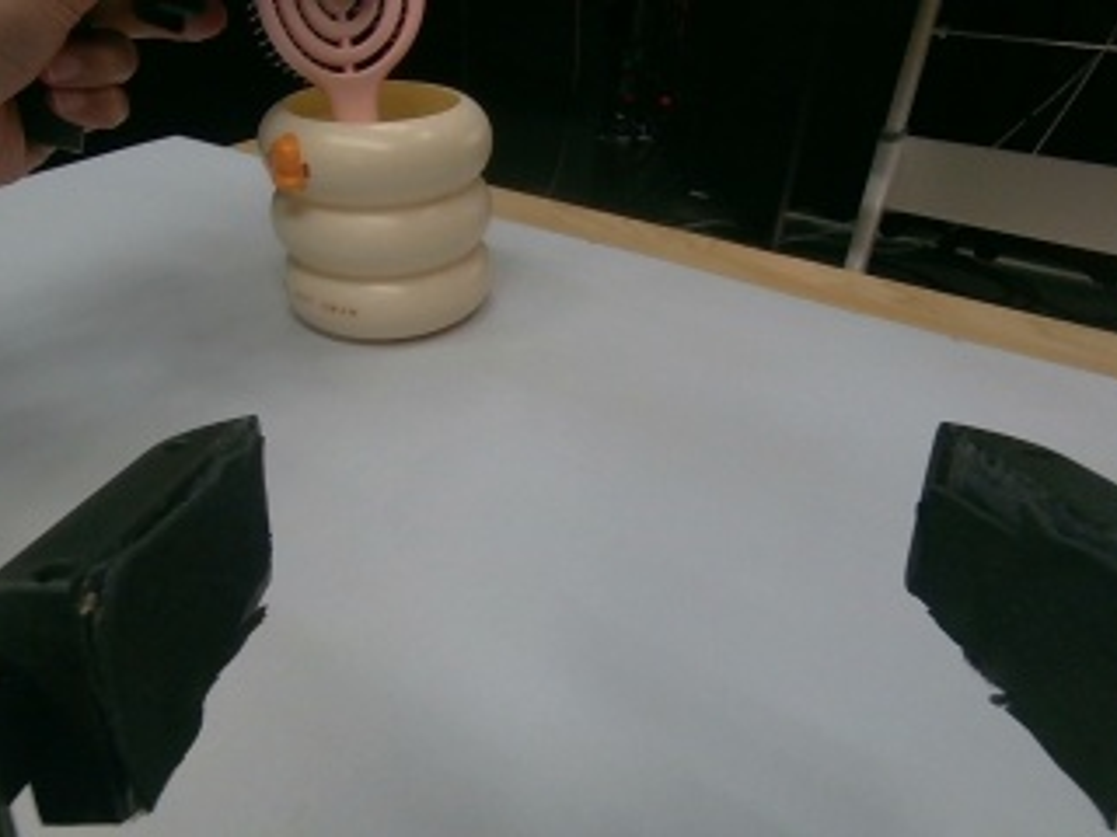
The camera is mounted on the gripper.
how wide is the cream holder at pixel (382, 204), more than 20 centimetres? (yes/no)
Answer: No
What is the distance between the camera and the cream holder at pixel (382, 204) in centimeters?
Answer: About 31.5 centimetres
